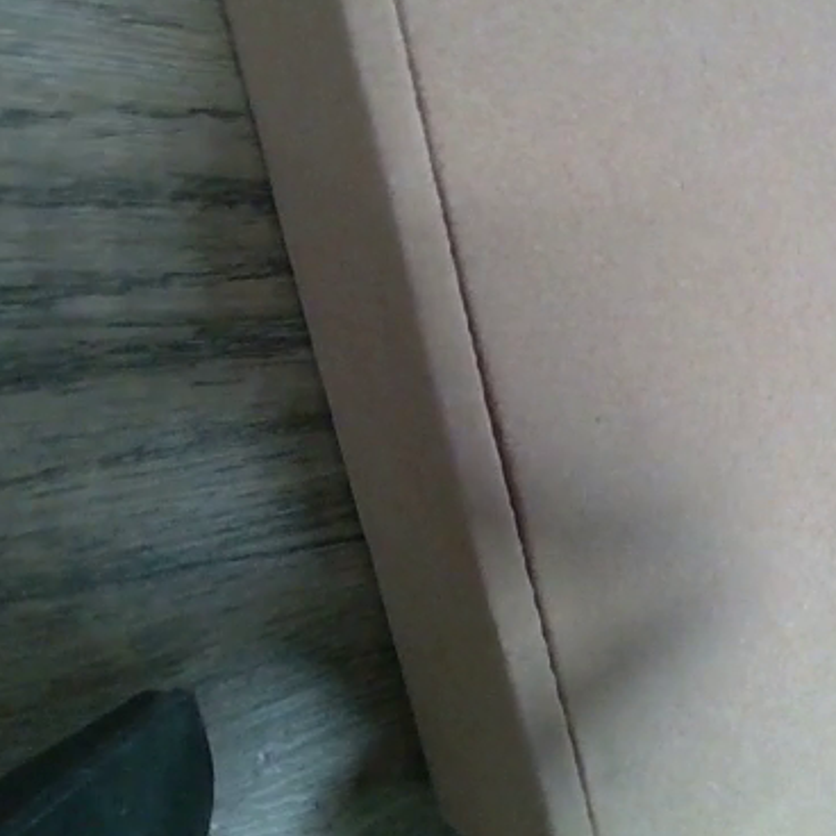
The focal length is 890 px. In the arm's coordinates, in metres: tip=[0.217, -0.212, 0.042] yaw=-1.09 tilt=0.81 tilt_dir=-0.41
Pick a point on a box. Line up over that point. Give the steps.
Box: at (705, 187)
Going straight down, the gripper lands at: (528, 730)
Offset right in the picture ≈ 0.027 m
Offset up in the picture ≈ 0.065 m
Picture right, in the arm's axes = (cos(yaw), sin(yaw)) = (cos(-1.09), sin(-1.09)) = (0.462, -0.887)
Picture up, in the arm's axes = (-sin(yaw), cos(yaw)) = (0.887, 0.462)
Move = offset right × picture right + offset up × picture up = 0.027 × (0.462, -0.887) + 0.065 × (0.887, 0.462) = (0.070, 0.006) m
Goal = tip + move = (0.217, -0.212) + (0.070, 0.006) = (0.287, -0.206) m
Distance to move = √(0.070² + 0.006²) = 0.070 m
Lined up to begin with (within 0.02 m)? 0.070 ≥ 0.02, so no
